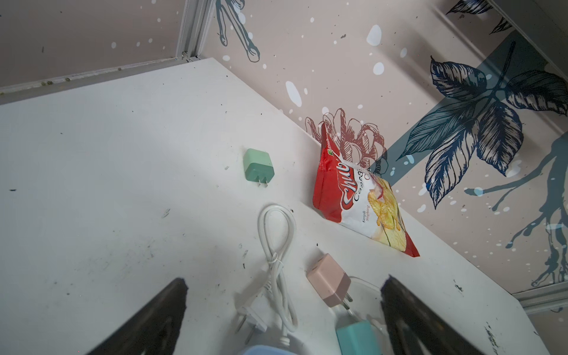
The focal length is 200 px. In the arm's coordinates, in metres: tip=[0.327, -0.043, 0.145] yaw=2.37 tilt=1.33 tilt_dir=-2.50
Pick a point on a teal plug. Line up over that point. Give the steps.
Teal plug: pixel (259, 170)
Spot straight below the gripper: (198, 340)
Error right in the image ≈ 0.027 m
Error up in the image ≈ 0.191 m
Image right, in the arm's axes = (cos(yaw), sin(yaw)) = (cos(2.37), sin(2.37)) = (-0.717, 0.697)
Image up, in the arm's axes = (-sin(yaw), cos(yaw)) = (-0.697, -0.717)
Move = error right × image right + error up × image up = 0.027 × (-0.717, 0.697) + 0.191 × (-0.697, -0.717) = (-0.152, -0.118) m
New position = tip + move = (0.327, -0.043) + (-0.152, -0.118) = (0.175, -0.161) m
Length of the move = √((-0.152)² + (-0.118)²) = 0.192 m
Lined up to begin with (within 0.02 m)? 0.192 ≥ 0.02, so no
